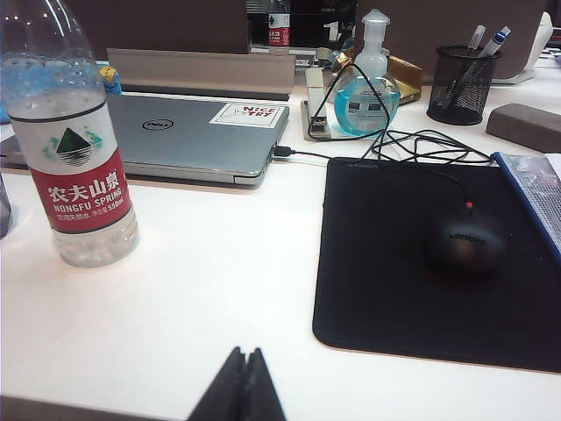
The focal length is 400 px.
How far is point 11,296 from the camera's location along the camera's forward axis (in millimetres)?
296

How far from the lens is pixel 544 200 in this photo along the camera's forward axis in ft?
1.246

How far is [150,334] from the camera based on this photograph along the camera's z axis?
10.56 inches

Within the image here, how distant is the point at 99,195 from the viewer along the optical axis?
0.979ft

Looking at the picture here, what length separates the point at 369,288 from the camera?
11.87 inches

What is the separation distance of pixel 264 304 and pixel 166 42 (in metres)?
0.681

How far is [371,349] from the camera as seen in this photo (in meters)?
0.256

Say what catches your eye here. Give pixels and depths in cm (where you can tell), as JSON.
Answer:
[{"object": "laptop", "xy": [197, 132], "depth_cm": 51.7}, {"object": "mineral water bottle", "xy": [74, 167]}]

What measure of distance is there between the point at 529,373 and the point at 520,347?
0.057 ft

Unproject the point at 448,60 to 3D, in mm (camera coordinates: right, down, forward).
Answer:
(235, -214, 579)

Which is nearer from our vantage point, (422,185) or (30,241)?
(30,241)

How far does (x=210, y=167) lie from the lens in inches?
16.96

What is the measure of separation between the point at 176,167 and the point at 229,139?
9.1 cm

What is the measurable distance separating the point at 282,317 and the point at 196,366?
6.6 cm

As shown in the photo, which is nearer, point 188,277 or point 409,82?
point 188,277

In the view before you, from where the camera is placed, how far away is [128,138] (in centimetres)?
49.5

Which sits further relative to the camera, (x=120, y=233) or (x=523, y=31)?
(x=523, y=31)

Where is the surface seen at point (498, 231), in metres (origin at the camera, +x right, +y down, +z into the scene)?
(0.171, 0.018, 0.321)
